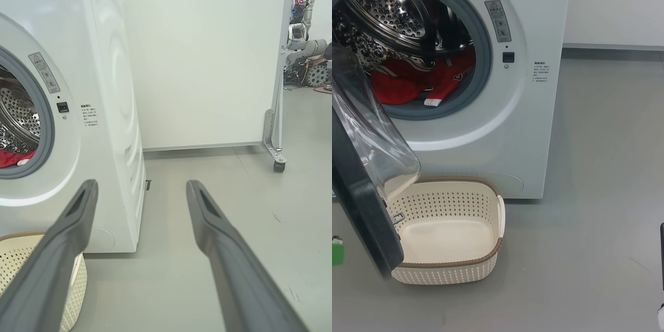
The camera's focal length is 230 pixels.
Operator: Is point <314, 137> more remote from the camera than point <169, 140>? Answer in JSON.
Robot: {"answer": true}
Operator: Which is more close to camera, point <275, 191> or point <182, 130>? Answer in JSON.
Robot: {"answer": "point <275, 191>"}
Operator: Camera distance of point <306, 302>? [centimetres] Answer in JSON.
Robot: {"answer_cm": 56.9}
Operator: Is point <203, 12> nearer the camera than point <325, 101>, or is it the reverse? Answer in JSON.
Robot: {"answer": "point <203, 12>"}
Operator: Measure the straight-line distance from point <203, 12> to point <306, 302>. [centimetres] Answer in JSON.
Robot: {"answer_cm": 95.8}
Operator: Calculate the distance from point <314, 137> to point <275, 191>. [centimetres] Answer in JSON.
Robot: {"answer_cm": 62.9}
